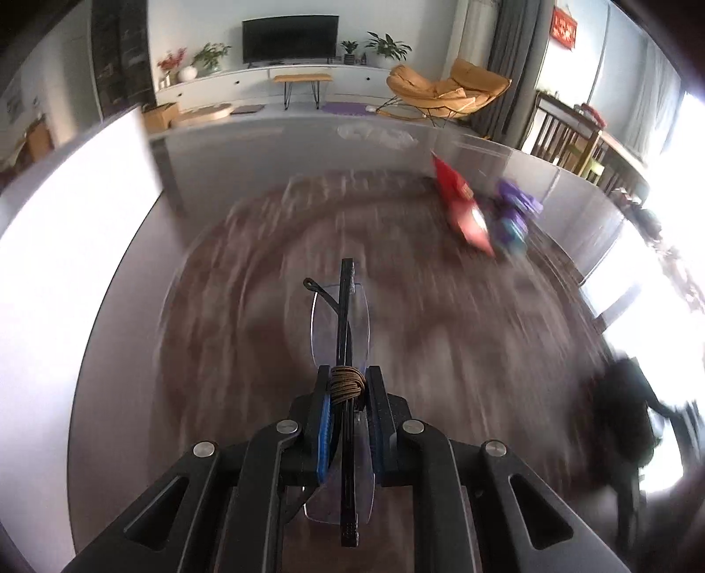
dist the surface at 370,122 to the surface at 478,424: 40.9 cm.
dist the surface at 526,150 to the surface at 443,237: 235.1 cm.
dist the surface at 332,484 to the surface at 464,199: 20.9 cm.
